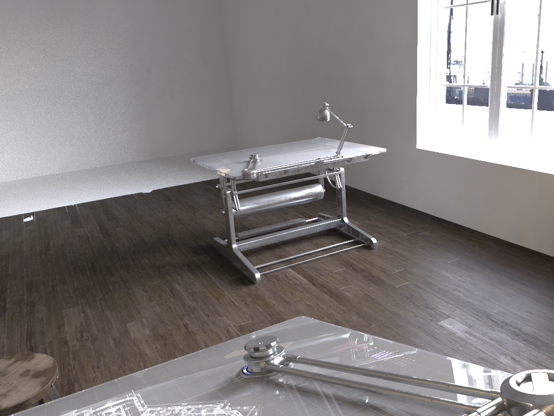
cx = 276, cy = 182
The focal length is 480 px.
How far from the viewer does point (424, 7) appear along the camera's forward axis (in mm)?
4201

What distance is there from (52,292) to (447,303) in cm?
268

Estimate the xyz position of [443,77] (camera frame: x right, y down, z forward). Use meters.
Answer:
(1.56, -0.98, 4.47)

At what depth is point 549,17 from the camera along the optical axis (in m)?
6.91

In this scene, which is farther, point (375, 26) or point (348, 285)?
point (375, 26)

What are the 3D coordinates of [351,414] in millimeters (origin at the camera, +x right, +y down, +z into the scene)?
(142, 436, 905)

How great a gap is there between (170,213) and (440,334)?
3162 millimetres

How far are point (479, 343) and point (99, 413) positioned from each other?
202 centimetres

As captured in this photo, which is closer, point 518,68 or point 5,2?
point 5,2

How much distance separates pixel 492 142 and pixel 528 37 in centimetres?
433

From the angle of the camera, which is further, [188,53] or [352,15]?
[188,53]

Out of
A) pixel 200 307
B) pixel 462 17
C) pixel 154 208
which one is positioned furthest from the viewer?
pixel 462 17

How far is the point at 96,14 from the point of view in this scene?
713 cm

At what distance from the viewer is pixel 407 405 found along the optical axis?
89 cm

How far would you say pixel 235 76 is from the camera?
7.97 meters

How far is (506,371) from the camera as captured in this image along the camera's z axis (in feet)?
7.49

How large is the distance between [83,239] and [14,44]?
3854mm

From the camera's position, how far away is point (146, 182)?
638cm

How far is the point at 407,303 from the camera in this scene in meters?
2.95

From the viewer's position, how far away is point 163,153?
800cm

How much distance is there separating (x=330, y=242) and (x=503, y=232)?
4.48ft

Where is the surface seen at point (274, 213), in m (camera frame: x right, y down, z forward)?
(-0.03, 0.31, 4.79)

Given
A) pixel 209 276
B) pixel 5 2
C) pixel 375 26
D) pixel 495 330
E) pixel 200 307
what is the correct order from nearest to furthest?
pixel 495 330, pixel 200 307, pixel 209 276, pixel 375 26, pixel 5 2
